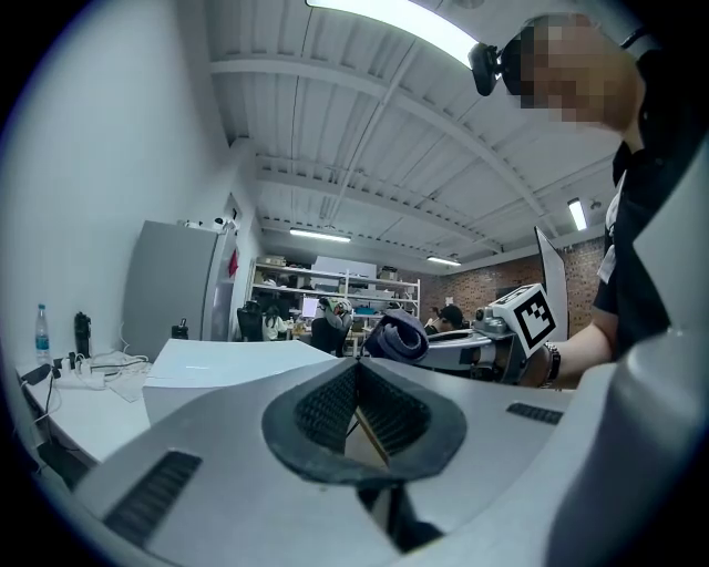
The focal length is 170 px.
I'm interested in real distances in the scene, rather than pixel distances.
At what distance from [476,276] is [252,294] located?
18.263 ft

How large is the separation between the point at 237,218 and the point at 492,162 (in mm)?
2895

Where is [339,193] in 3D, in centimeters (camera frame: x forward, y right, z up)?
(226.7, -23.3, 122.2)

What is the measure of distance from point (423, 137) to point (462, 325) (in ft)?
6.296

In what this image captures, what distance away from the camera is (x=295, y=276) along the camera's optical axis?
388.9 centimetres

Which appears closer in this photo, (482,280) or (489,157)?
(489,157)

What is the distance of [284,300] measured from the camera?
2903 mm

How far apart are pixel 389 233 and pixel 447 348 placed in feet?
12.465

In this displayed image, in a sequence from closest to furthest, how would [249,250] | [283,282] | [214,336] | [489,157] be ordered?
[214,336] → [489,157] → [249,250] → [283,282]

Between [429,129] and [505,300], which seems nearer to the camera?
[505,300]

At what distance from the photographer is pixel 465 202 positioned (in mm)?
2289

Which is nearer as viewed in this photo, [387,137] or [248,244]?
[387,137]

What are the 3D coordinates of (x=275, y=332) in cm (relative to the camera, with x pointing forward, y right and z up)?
(225.6, -117.9, -81.2)

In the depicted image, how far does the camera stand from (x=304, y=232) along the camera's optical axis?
2.979 meters

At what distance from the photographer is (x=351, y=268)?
171.56 inches

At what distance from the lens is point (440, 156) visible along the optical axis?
159.6 centimetres

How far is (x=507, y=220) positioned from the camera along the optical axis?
246.5 centimetres

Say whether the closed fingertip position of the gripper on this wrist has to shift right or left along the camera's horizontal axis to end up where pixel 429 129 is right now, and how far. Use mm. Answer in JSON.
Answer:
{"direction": "right", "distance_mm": 734}

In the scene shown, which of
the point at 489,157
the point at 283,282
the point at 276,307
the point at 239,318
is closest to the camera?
the point at 489,157

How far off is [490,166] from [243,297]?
4.308 meters

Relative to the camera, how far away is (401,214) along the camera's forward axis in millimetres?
2632

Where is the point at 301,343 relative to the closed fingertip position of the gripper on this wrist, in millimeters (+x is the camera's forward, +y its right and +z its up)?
(480, -210, -196)

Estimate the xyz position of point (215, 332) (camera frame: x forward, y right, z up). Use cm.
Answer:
(75.7, -78.9, -31.2)

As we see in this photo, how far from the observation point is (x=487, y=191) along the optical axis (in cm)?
192.9

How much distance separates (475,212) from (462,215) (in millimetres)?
247

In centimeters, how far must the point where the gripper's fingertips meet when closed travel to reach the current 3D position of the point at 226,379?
30.3

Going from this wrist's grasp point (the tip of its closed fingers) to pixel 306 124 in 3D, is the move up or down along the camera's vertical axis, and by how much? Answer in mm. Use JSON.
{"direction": "up", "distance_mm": 1659}
